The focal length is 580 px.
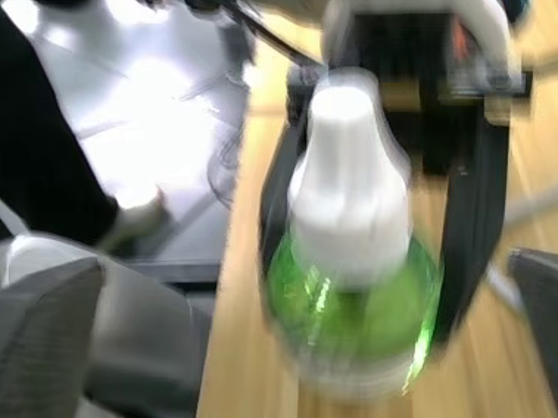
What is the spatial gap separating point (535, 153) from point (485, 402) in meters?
0.17

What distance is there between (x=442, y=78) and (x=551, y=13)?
0.34 metres

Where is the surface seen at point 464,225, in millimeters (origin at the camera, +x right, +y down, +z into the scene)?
(54, 5, 168)

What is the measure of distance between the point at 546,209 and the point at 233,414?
21.3 centimetres

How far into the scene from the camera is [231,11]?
0.30 meters

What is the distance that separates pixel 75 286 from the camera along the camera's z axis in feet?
0.30

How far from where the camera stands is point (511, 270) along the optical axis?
0.11 metres

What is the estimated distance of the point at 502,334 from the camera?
0.30 m

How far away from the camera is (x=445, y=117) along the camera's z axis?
18.6cm

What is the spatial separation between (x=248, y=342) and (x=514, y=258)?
0.776ft

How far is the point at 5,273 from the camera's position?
388 mm

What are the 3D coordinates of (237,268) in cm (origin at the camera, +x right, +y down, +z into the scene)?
(-2.5, 3.7, 35.7)

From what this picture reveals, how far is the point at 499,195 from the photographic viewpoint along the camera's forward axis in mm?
176

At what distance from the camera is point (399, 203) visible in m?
0.13

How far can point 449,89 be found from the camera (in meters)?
0.18

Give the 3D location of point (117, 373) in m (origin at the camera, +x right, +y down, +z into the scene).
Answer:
(-0.118, 0.120, 0.416)
